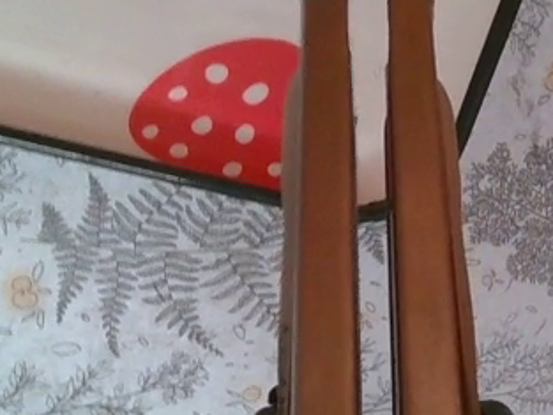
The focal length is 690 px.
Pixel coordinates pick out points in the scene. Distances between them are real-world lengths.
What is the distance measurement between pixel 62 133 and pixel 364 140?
11.3cm

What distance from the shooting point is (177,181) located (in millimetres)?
253

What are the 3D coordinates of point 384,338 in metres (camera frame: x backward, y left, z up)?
(-0.322, -0.051, -0.062)

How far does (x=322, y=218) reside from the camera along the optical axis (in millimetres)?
83

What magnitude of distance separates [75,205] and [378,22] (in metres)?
0.13

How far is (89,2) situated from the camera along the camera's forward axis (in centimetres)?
23.8

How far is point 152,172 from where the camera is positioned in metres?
0.25

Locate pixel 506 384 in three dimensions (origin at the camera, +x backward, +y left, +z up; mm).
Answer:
(-352, -121, -94)

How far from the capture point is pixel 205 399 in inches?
12.15

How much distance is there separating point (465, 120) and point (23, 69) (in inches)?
6.46

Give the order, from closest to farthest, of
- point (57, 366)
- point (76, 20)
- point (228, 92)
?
point (76, 20) < point (228, 92) < point (57, 366)

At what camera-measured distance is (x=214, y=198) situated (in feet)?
0.91

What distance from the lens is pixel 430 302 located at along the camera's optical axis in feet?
0.26

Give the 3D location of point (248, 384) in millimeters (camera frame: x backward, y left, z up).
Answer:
(-311, 12, -79)

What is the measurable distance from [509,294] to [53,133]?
22.0 centimetres

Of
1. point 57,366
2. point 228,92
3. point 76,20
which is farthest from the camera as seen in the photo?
point 57,366

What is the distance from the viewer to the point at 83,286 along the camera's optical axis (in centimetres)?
27.7

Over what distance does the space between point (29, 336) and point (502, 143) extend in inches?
8.37

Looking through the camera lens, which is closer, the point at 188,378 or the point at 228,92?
the point at 228,92

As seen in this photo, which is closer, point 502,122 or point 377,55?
point 377,55

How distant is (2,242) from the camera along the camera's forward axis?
10.38 inches

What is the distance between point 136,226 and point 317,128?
0.20 metres
